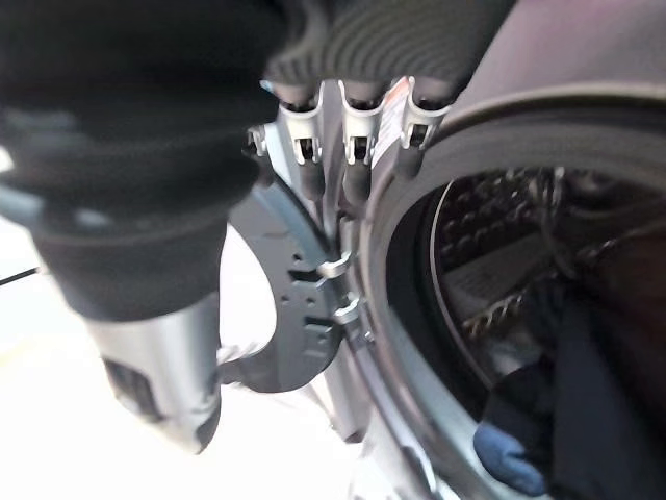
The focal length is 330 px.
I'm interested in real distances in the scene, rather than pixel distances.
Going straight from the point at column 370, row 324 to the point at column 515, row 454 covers 16.9 cm.
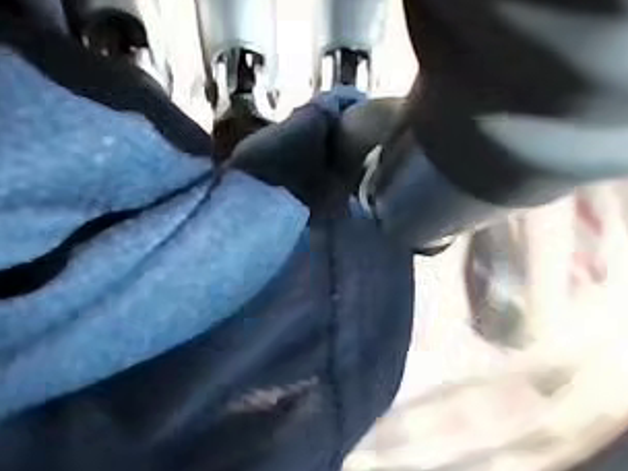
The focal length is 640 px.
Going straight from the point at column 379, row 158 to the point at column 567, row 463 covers 20.9 cm.
